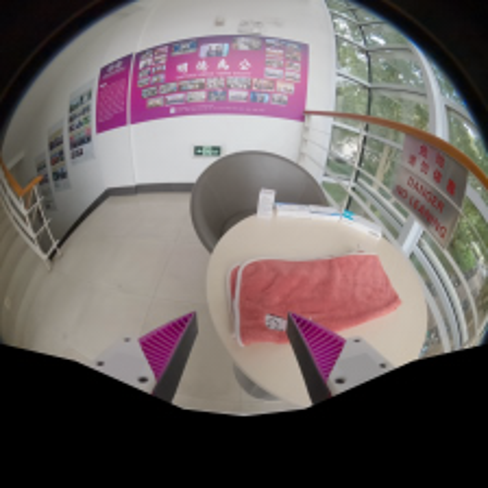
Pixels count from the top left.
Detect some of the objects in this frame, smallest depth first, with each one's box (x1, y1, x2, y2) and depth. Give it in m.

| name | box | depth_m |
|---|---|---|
| red towel | [229, 253, 401, 346] | 0.320 |
| small white box | [257, 190, 277, 218] | 0.522 |
| white toothpaste box | [342, 211, 381, 240] | 0.558 |
| white toothpaste box | [274, 203, 309, 218] | 0.571 |
| white toothpaste box | [309, 205, 340, 220] | 0.575 |
| gray chair | [192, 150, 327, 253] | 1.084 |
| green exit sign | [194, 146, 222, 157] | 2.126 |

